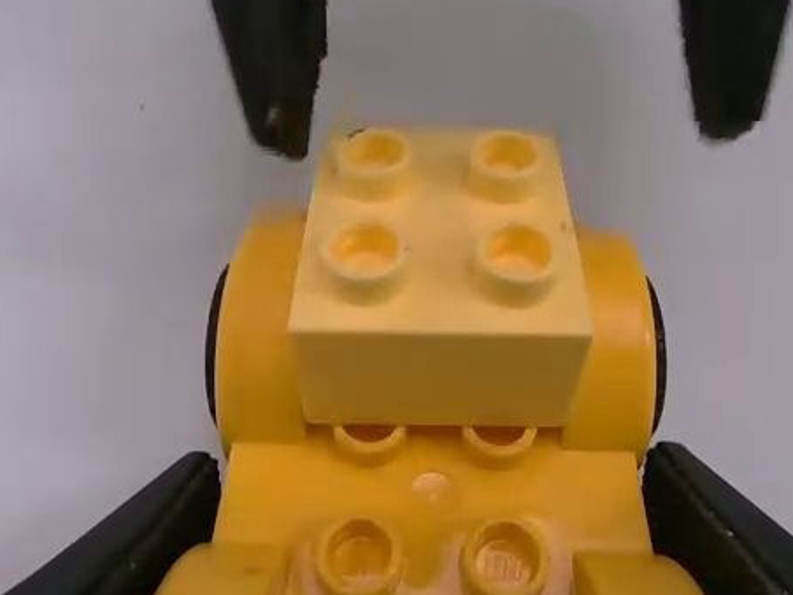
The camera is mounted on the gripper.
**Distance of the yellow wheeled chassis at pixel column 430, row 492 from the gripper fingertips in inches? Digits only.**
0.7

